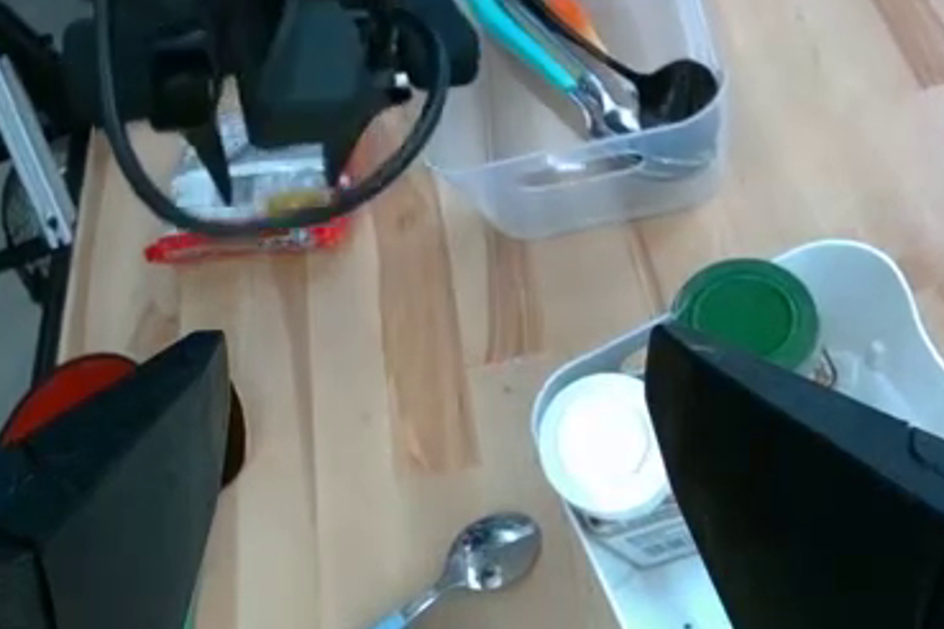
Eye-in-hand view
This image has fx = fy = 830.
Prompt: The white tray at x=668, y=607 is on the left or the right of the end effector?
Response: right

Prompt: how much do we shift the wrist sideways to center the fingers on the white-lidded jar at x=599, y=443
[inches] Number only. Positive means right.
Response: 2.3

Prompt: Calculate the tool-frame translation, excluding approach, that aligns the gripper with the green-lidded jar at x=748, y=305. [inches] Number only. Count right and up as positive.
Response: (4.2, -2.3)

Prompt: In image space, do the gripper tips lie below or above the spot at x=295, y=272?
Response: below

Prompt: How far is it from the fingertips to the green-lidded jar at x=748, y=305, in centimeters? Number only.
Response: 18.6

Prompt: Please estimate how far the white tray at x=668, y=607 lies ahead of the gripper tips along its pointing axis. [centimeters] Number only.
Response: 15.8

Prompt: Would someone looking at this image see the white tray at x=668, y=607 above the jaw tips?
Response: no

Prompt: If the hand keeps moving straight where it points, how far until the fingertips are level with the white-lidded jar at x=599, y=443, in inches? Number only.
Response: 4.9

